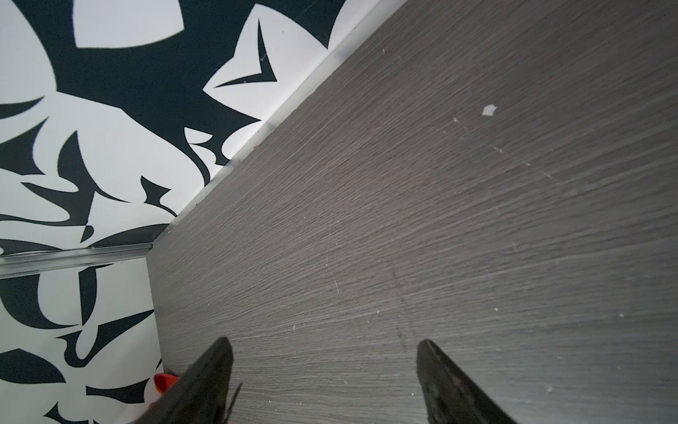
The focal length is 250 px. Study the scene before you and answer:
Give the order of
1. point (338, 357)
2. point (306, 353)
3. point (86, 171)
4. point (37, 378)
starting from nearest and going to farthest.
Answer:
1. point (338, 357)
2. point (306, 353)
3. point (86, 171)
4. point (37, 378)

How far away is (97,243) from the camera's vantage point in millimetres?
510

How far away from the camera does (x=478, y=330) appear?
0.565 ft

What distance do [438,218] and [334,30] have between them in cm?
19.4

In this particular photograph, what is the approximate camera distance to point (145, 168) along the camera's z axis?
0.33 meters

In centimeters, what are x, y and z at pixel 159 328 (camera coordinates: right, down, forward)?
(-40.4, 24.7, 52.8)

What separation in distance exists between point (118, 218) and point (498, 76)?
59.3 cm

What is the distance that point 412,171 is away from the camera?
0.20 m

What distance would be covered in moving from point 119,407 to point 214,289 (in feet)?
1.36

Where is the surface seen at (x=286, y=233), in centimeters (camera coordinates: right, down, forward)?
(-6.3, 2.3, 28.2)

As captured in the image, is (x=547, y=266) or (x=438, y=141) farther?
(x=438, y=141)

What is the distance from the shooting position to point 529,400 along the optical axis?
157 mm

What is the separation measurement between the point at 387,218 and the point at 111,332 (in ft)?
2.26

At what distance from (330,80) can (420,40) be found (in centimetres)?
8.5

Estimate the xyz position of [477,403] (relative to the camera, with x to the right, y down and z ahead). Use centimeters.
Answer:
(3.5, 4.5, 6.4)

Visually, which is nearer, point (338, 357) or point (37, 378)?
point (338, 357)

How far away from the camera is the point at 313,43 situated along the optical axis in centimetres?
24.2

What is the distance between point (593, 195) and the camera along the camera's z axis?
5.54 inches

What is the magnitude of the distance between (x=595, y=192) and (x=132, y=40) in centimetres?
33.0

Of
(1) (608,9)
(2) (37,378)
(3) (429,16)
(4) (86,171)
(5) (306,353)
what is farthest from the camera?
(2) (37,378)

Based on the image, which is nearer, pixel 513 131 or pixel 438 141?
pixel 513 131

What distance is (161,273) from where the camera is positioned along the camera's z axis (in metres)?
0.51

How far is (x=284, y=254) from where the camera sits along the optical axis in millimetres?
285
